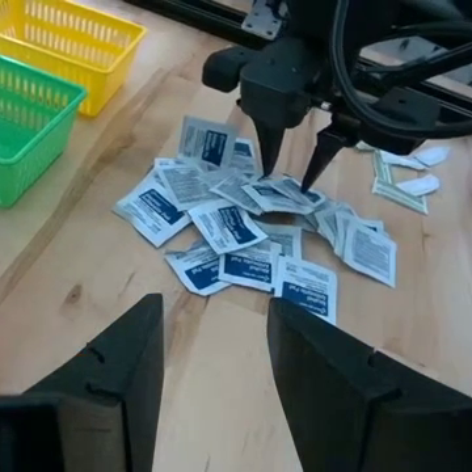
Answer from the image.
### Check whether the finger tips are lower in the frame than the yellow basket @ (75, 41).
yes

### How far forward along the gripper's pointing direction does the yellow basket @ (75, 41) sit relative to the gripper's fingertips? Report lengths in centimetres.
40.5 cm

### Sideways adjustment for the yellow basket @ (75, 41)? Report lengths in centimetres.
left by 12.7 cm

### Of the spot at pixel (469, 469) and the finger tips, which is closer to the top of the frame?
the finger tips

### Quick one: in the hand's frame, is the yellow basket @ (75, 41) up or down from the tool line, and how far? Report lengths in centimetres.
up by 10.1 cm

